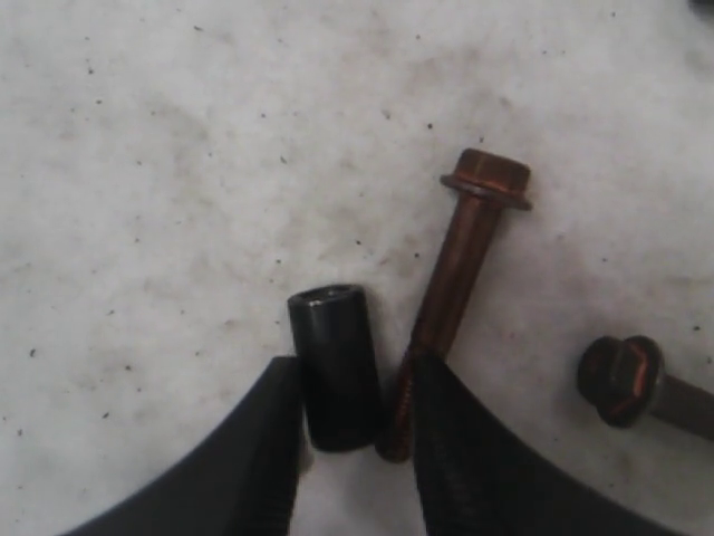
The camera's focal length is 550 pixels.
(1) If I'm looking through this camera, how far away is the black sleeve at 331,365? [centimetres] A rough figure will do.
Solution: 12 centimetres
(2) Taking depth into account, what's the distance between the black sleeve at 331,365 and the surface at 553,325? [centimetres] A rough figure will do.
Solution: 5 centimetres
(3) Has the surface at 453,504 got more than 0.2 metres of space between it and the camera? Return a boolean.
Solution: false
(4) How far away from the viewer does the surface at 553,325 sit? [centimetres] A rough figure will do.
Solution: 13 centimetres
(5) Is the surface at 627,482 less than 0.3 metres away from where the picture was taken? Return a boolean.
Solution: true
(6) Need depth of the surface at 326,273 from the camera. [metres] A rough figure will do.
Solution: 0.13 metres
